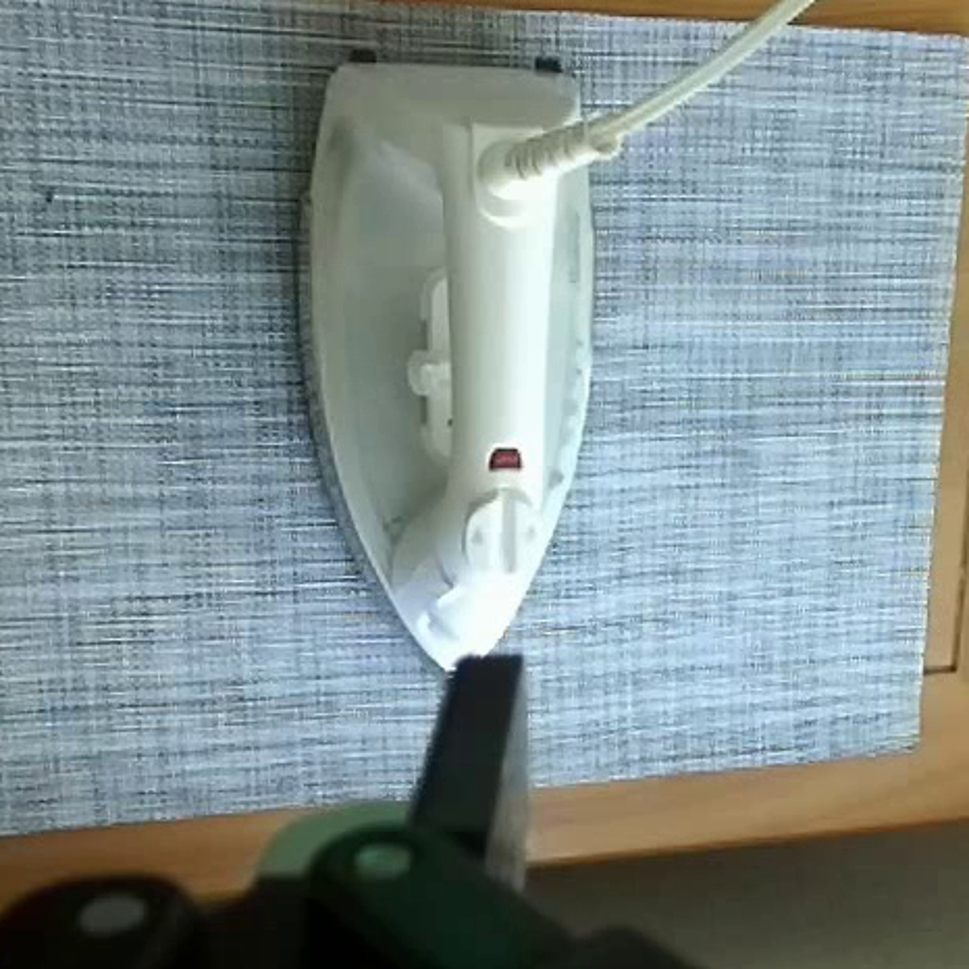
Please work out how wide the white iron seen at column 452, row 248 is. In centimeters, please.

10.9 centimeters

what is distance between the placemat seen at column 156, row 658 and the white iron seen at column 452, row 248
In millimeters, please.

229 millimeters

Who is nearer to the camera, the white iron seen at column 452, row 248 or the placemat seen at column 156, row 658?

The white iron

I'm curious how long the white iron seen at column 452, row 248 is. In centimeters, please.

24.1 centimeters

